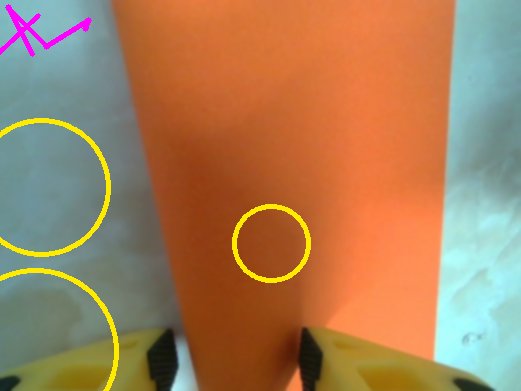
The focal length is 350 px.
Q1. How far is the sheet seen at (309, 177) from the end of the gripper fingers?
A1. approximately 4.8 cm

